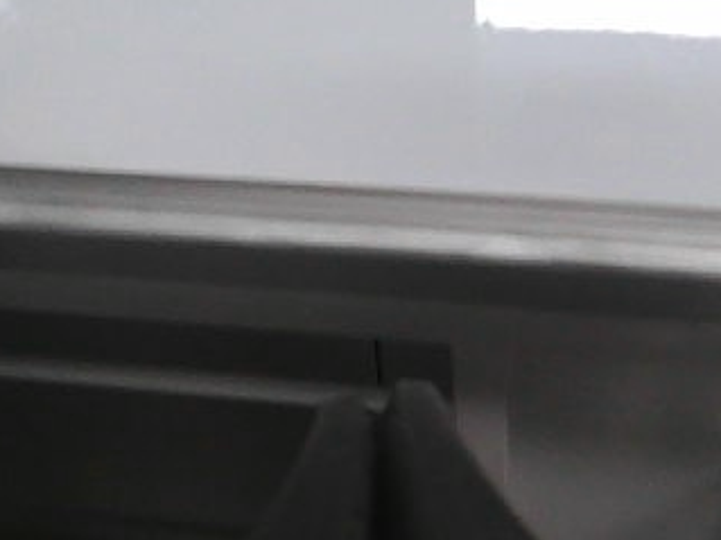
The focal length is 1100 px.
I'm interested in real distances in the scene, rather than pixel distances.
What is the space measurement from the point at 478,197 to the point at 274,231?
5.9 centimetres

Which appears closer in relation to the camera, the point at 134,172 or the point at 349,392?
the point at 134,172

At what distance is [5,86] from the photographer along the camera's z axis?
13.07 inches

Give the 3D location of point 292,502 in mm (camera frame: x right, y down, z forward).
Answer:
(-5, 18, 91)

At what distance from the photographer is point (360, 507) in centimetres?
9.0

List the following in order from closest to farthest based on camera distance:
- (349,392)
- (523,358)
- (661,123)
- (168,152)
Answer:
1. (661,123)
2. (168,152)
3. (523,358)
4. (349,392)

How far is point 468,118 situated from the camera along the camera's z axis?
0.992ft

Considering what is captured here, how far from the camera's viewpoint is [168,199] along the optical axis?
327 mm

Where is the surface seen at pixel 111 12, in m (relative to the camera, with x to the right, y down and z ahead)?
(-0.072, -0.075, 0.319)

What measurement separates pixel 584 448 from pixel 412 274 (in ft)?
0.434

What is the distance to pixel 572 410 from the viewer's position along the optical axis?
39.9 centimetres

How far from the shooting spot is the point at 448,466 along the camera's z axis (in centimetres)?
9.6

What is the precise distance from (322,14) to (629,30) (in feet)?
0.276

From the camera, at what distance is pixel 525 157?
0.301m

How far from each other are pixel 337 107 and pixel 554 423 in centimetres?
15.8

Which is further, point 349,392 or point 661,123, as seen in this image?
point 349,392

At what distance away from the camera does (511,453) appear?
0.418 m

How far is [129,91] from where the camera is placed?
0.323 meters

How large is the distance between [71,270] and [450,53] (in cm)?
14.0

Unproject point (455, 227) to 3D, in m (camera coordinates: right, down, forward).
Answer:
(0.026, -0.012, 0.308)

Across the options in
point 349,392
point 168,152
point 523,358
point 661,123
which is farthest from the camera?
point 349,392

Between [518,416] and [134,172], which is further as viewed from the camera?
[518,416]

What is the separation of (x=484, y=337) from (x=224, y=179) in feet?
0.355
